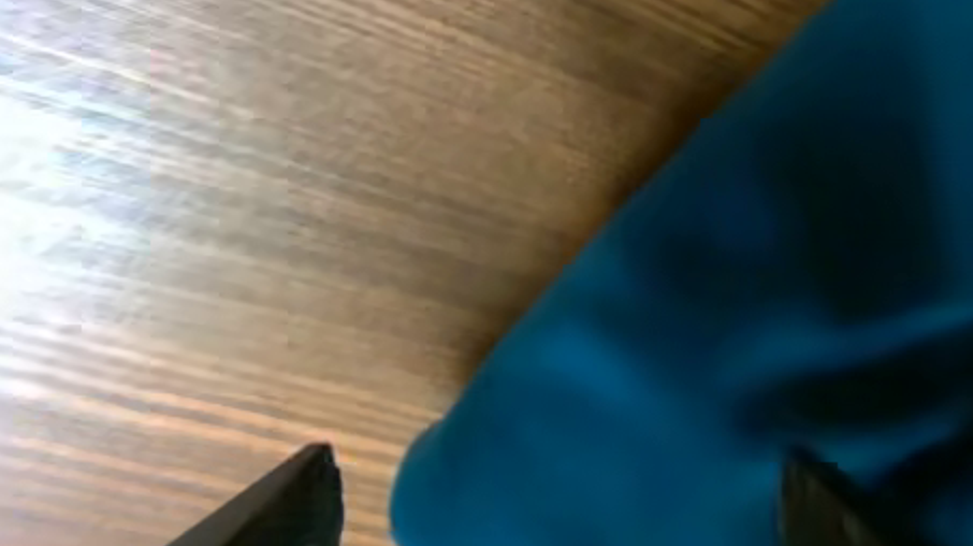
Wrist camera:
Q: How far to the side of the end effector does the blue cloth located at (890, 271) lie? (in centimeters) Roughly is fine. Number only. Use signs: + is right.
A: +9
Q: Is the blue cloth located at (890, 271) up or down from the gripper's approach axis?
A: down
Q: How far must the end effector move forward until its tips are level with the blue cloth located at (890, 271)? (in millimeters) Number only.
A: 95
